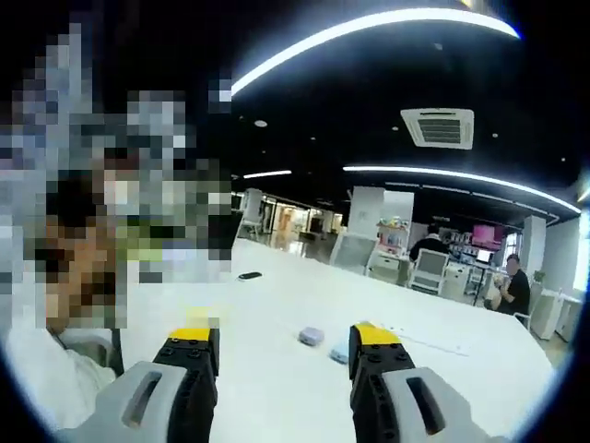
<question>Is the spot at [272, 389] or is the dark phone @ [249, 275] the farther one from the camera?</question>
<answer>The dark phone @ [249, 275]</answer>
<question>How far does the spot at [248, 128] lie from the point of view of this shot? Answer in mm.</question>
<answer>About 3254 millimetres</answer>
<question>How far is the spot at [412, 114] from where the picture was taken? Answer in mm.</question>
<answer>About 1578 millimetres</answer>
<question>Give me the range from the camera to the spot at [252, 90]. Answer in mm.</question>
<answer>About 2148 millimetres</answer>
